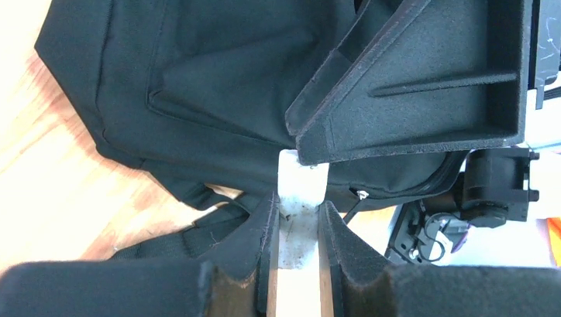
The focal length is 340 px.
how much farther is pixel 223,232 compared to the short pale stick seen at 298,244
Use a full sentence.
The distance from the camera to pixel 223,232 exceeds that to the short pale stick seen at 298,244 by 17.5 centimetres.

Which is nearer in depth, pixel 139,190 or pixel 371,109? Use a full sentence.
Comparing pixel 139,190 and pixel 371,109, the smaller distance from the camera belongs to pixel 371,109.

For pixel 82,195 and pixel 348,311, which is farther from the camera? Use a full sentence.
Of pixel 82,195 and pixel 348,311, the one sitting further away is pixel 82,195.

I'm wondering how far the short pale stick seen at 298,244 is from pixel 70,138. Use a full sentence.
Going straight from pixel 70,138 to the short pale stick seen at 298,244 covers 23.6 centimetres.

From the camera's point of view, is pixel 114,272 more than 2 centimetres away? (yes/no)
yes

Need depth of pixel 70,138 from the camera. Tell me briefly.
The depth of pixel 70,138 is 28.5 centimetres.

